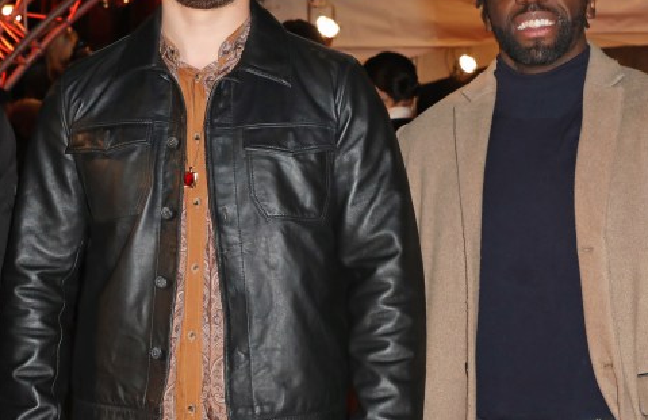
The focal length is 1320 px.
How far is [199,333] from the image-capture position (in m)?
2.42

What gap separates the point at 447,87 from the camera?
5.37m

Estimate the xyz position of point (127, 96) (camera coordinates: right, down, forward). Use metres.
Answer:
(-0.37, -0.22, 2.49)

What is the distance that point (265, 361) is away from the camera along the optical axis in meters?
2.37

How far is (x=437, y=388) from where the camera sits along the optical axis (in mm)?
2768

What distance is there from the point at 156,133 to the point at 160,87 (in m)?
0.09

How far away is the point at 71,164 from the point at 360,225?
1.87 feet

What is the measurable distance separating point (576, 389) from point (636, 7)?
9681 mm

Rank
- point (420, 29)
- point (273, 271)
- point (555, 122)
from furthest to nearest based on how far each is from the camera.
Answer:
1. point (420, 29)
2. point (555, 122)
3. point (273, 271)

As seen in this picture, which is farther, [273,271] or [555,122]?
[555,122]

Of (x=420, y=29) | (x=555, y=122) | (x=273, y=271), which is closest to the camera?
(x=273, y=271)

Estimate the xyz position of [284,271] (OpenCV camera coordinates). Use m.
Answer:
(-0.07, 0.11, 2.40)

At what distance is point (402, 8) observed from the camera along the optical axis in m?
12.4

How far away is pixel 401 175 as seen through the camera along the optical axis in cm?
250

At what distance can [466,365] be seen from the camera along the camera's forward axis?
2.75 m

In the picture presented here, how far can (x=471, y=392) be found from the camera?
2732 mm

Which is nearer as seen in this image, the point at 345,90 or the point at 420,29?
the point at 345,90

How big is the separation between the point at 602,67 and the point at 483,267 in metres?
0.51

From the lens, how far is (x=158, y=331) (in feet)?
7.86

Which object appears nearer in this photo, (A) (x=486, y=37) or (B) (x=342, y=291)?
(B) (x=342, y=291)

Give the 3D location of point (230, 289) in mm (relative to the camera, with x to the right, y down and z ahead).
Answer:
(-170, 144, 2392)

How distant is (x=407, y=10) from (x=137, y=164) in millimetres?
10186

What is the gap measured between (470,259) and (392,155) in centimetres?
38
